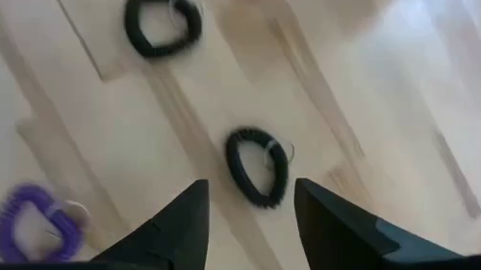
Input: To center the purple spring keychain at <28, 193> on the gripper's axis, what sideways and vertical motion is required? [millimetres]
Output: Left by 129 millimetres; down by 36 millimetres.
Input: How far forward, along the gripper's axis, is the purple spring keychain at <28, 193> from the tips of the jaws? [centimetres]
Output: Roughly 6.5 centimetres.
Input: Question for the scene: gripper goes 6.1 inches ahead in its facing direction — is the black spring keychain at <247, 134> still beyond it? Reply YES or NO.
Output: NO.
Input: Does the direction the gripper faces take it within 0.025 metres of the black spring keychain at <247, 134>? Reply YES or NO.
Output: YES.
